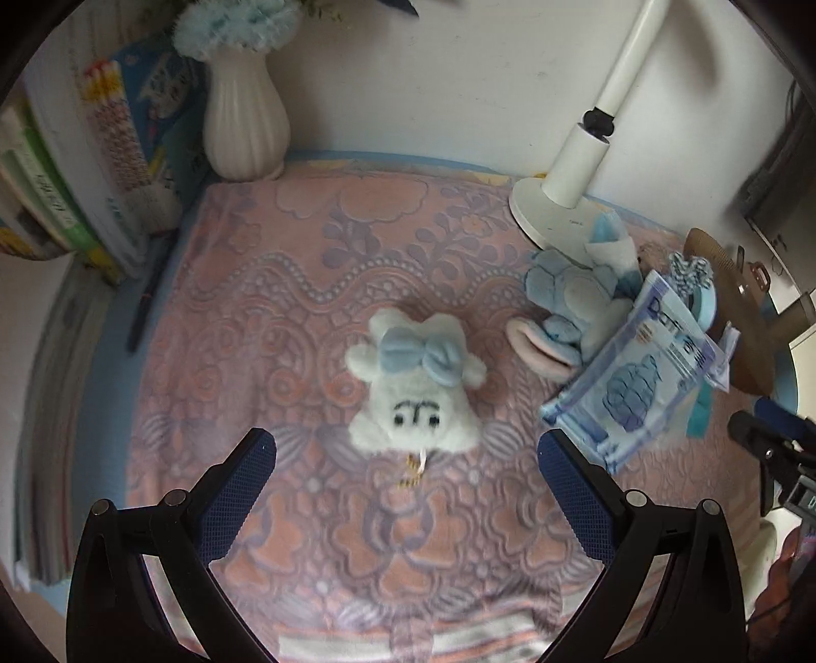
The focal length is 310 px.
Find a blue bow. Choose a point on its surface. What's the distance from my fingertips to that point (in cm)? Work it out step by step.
Where the fingertips would meet: at (404, 421), depth ≈ 13.1 cm
Blue bow: at (400, 351), depth ≈ 17.4 cm
Forward = object depth - fingertip depth = 17.4 - 13.1 = 4.3 cm
Right of the fingertips ≈ -0.2 cm
Down from the fingertips ≈ -2.8 cm
Distance = √(forward² + right² + down²) = √(4.3² + (-0.2)² + (-2.8)²) = 5.1 cm
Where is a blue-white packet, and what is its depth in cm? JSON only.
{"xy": [635, 378], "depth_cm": 17.3}
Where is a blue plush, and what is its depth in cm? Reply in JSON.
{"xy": [571, 301], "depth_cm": 21.3}
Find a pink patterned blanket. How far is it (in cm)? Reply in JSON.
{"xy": [286, 316], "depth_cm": 20.5}
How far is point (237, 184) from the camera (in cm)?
24.4
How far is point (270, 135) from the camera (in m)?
0.23
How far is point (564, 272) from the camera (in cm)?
22.0
